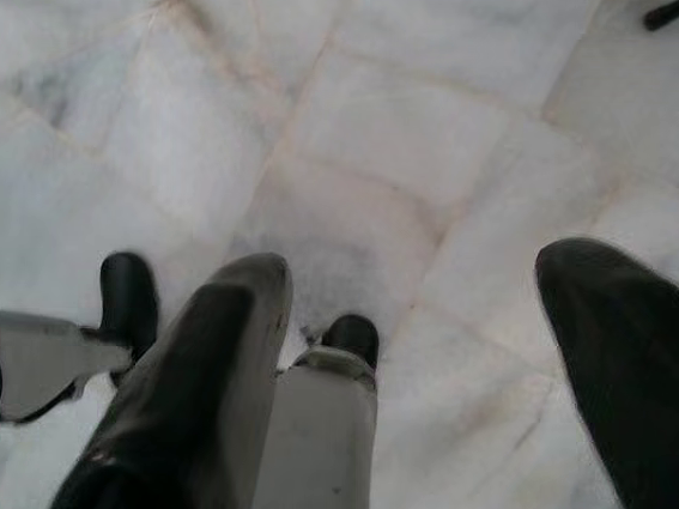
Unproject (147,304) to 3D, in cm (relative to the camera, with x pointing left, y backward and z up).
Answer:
(26.0, -65.3, -6.8)

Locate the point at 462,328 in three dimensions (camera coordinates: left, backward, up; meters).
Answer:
(-0.160, -0.629, -0.096)

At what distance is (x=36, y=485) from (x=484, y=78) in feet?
2.854

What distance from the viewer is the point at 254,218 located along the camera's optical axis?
2.158 feet

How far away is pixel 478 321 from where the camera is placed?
62.6cm

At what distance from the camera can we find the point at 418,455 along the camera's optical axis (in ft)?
2.135

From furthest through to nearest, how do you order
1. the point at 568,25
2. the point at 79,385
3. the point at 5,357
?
the point at 568,25
the point at 79,385
the point at 5,357

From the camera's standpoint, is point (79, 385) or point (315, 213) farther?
point (315, 213)

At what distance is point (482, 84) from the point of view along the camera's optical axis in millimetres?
611

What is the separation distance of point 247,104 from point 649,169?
0.528 meters

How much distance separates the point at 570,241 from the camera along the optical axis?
107mm

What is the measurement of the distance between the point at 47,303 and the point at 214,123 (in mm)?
360

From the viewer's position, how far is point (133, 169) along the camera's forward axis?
0.670 m

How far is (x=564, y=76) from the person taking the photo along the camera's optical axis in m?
0.605

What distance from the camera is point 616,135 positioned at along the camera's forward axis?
601mm

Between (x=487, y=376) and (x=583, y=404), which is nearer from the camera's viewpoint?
(x=583, y=404)

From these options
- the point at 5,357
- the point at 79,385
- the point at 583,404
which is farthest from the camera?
the point at 79,385

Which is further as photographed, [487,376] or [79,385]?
[487,376]

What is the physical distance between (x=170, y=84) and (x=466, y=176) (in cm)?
42.0

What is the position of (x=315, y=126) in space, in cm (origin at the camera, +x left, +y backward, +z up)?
(3.3, -63.9, 17.1)

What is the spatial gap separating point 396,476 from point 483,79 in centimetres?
53.7

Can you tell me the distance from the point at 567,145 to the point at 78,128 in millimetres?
662

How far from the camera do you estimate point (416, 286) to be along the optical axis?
636 millimetres
